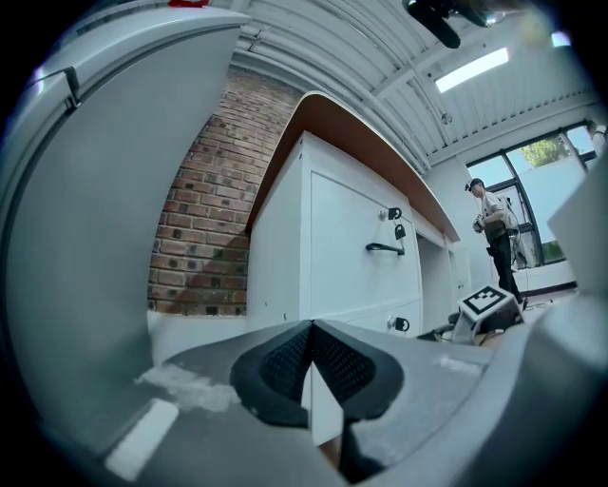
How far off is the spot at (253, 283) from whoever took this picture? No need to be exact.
0.39 m.

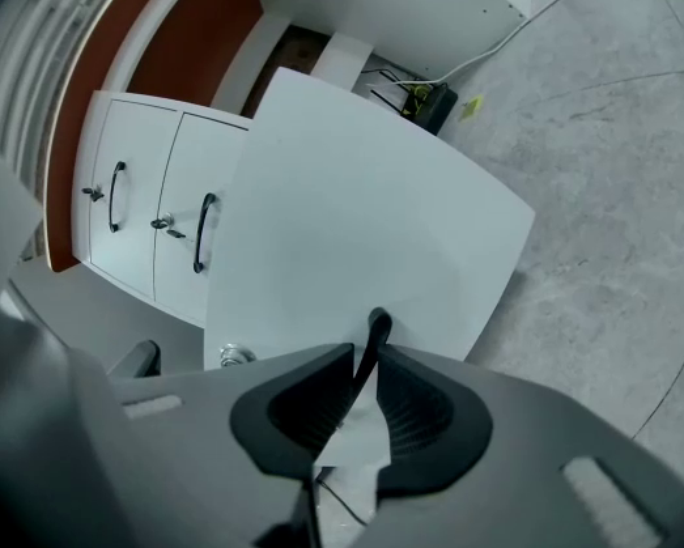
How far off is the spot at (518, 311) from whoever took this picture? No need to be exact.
0.17 m.

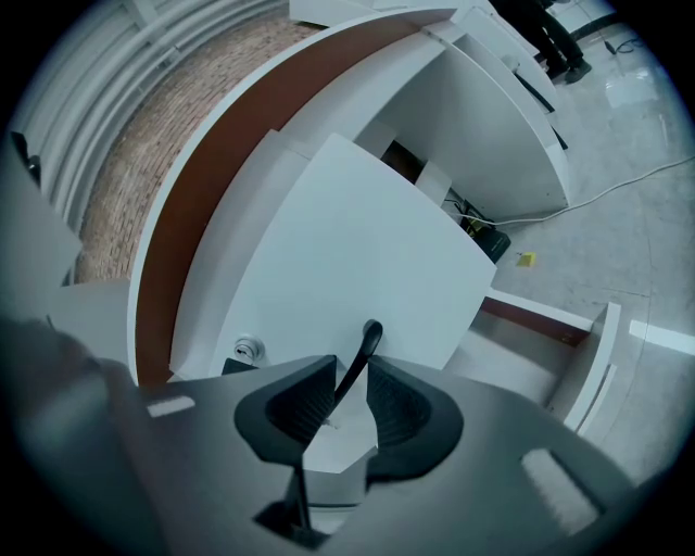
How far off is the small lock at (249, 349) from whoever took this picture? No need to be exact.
0.10 m.

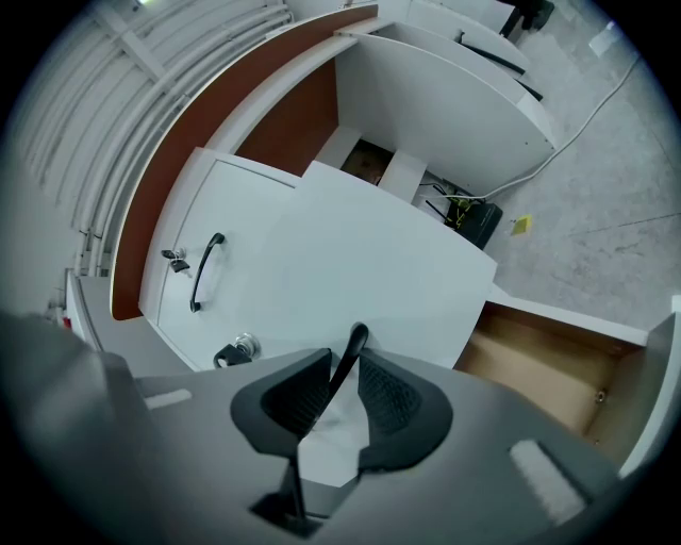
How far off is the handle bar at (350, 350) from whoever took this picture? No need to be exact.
0.10 m.

